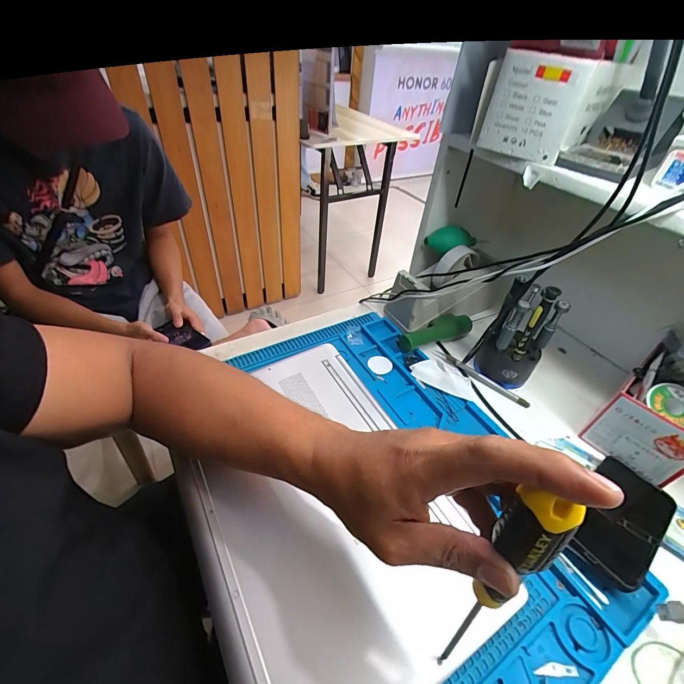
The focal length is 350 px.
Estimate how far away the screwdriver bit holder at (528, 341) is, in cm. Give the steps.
Opposite edges: (552, 286), (492, 381)
Real size ≈ 15.7 cm
Size in the image = sqrt((552 - 492)^2 + (381 - 286)^2) = 112 px
Distance from the camera = focal length * real size / size in the image = 350 * 15.7 / 112 = 49.1 cm
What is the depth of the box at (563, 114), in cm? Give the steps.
Opposite edges: (505, 54), (623, 88)
Real size ≈ 14.4 cm
Size in the image = sqrt((623 - 505)^2 + (88 - 54)^2) = 123 px
Distance from the camera = focal length * real size / size in the image = 350 * 14.4 / 123 = 41.0 cm
